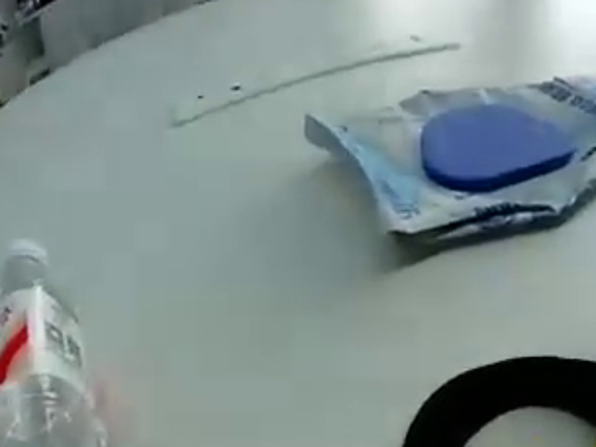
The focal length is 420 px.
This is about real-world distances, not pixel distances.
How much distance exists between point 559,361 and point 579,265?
0.063 meters

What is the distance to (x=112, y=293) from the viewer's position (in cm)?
21.4

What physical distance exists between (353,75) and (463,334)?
267 millimetres

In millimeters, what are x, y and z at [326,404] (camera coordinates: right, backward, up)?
(8, -144, -67)

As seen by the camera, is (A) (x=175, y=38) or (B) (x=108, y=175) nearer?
(B) (x=108, y=175)

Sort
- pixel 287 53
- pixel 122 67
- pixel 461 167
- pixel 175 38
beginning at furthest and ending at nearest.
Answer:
pixel 175 38
pixel 122 67
pixel 287 53
pixel 461 167

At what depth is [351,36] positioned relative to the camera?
44.2 centimetres

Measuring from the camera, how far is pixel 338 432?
135mm

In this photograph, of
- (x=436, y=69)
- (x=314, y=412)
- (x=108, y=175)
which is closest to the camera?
(x=314, y=412)

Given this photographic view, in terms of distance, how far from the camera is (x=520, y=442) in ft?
0.377

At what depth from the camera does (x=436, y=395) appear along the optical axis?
5.19 inches

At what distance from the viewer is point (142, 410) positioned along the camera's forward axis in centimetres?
15.9

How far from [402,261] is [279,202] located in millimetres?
82

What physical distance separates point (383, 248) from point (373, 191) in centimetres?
2.8

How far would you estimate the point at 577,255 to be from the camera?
0.557 feet

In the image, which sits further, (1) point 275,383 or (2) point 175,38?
(2) point 175,38

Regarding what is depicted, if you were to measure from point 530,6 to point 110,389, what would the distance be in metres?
0.735

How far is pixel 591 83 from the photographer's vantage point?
254 millimetres

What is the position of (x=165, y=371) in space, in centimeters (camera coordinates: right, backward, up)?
(-6.3, -17.0, -6.1)

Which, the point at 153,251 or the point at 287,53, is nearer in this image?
the point at 153,251

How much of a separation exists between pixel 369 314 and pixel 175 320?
9.3 cm

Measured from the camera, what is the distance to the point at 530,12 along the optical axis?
0.517 meters

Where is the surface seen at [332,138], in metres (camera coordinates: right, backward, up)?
(0.017, -0.225, 0.047)
